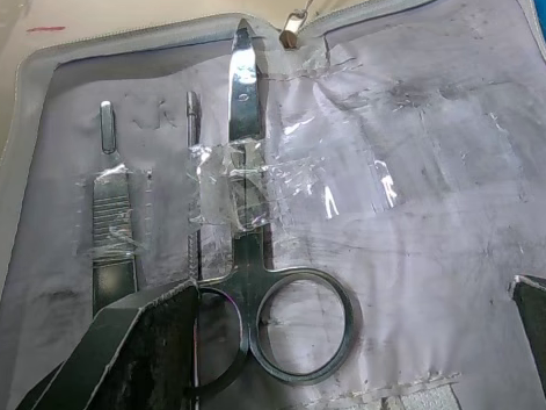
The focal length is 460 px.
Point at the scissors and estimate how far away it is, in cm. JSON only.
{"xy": [250, 282], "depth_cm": 10.5}
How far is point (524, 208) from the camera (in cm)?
11.0
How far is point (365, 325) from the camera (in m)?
0.098
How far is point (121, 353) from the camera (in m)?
0.064
